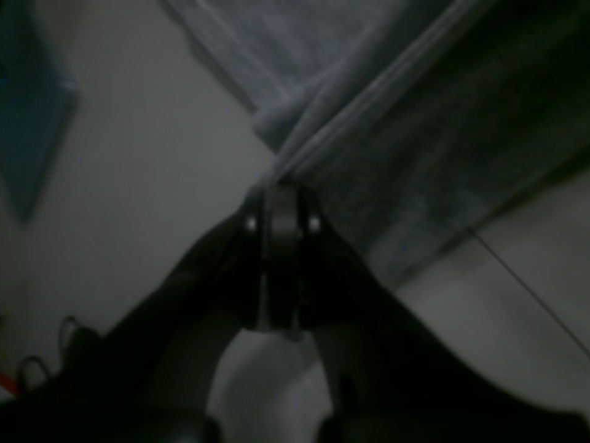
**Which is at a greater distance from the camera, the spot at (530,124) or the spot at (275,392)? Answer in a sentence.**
The spot at (275,392), it's more distant.

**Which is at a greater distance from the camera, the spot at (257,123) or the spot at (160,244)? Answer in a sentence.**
The spot at (160,244), it's more distant.

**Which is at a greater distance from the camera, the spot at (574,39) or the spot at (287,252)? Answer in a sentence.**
The spot at (574,39), it's more distant.

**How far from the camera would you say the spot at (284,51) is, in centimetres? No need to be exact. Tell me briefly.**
About 19 cm.

